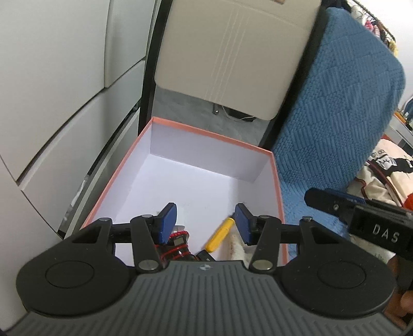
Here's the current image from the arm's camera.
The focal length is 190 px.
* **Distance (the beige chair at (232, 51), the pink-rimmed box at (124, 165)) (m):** 0.32
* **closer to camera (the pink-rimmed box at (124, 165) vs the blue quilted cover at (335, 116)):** pink-rimmed box
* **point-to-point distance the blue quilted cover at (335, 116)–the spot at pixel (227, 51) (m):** 0.32
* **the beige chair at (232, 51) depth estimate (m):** 0.36
